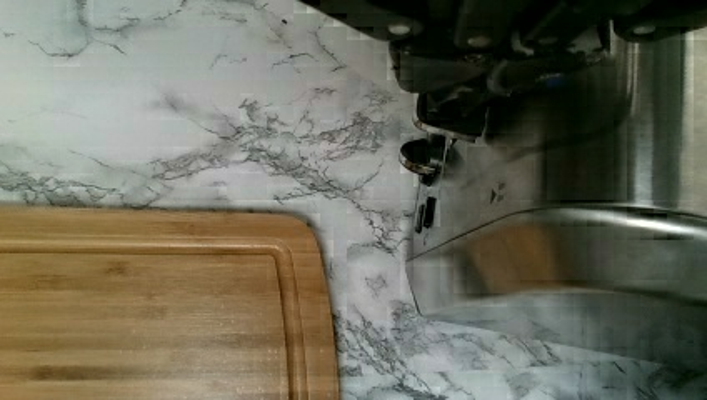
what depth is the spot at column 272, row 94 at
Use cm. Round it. 33
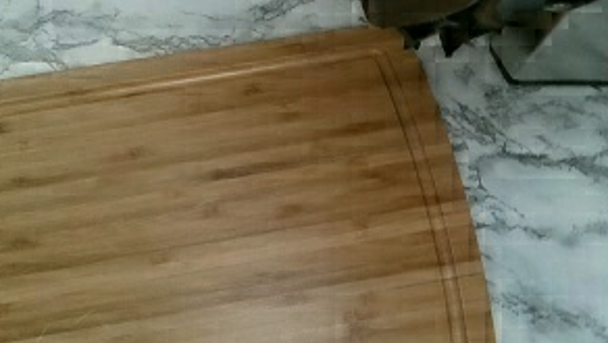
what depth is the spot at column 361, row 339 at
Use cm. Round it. 37
